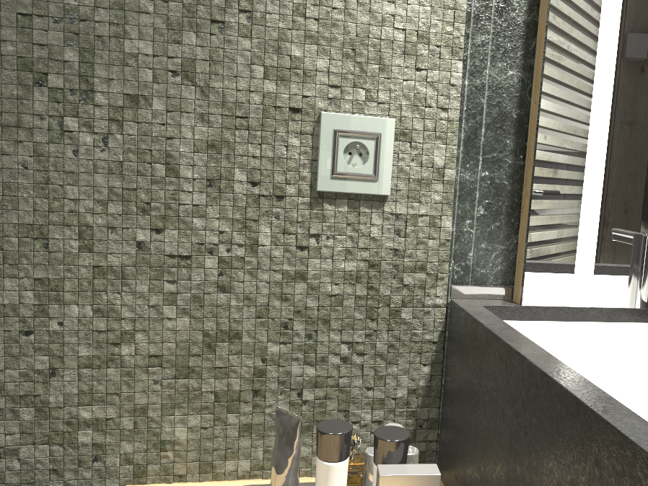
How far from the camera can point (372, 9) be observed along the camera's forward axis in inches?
40.3

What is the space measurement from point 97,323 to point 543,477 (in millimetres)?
711

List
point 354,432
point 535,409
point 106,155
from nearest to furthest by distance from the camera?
point 535,409
point 106,155
point 354,432

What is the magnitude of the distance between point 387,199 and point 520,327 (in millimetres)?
312

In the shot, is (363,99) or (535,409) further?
(363,99)

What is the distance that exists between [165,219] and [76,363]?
0.26 m

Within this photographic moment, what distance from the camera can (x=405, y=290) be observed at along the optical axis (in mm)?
1092

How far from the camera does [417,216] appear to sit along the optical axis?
1.07m

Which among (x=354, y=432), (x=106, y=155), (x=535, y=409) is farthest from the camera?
(x=354, y=432)

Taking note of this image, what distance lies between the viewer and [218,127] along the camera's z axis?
3.38 ft

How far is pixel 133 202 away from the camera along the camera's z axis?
104cm

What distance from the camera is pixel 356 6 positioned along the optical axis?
40.3 inches

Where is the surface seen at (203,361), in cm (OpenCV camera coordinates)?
(-19, 19, 108)

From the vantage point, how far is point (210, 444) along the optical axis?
3.60ft

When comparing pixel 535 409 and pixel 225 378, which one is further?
pixel 225 378

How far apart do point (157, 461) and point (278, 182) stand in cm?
50

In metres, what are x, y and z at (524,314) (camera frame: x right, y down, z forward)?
(0.35, 0.13, 1.07)

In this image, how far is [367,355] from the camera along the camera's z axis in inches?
43.3

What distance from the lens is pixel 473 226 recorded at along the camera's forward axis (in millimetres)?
1089

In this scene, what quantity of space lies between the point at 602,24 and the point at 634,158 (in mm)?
239

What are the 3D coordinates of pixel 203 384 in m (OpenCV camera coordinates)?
(-0.19, 0.23, 1.08)

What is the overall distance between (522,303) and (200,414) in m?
0.57

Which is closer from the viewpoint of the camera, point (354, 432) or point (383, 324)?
point (383, 324)
